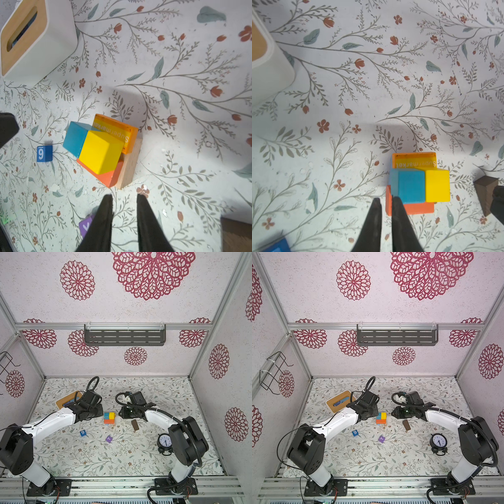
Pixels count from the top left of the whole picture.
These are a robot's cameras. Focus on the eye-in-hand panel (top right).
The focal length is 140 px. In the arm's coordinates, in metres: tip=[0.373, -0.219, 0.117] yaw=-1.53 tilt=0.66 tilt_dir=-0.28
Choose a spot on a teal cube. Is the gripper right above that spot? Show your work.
Teal cube: at (411, 186)
Where the gripper would land: (368, 175)
Error right in the image ≈ 0.035 m
Error up in the image ≈ 0.000 m
Image right, in the arm's axes = (cos(yaw), sin(yaw)) = (cos(-1.53), sin(-1.53)) = (0.041, -0.999)
Image up, in the arm's axes = (-sin(yaw), cos(yaw)) = (0.999, 0.041)
Move = error right × image right + error up × image up = 0.035 × (0.041, -0.999) + 0.000 × (0.999, 0.041) = (0.001, -0.035) m
Target = tip + move = (0.373, -0.219) + (0.001, -0.035) = (0.374, -0.254) m
Distance to move = √(0.001² + (-0.035)²) = 0.035 m
Lined up (within 0.02 m)? 0.035 ≥ 0.02, so no
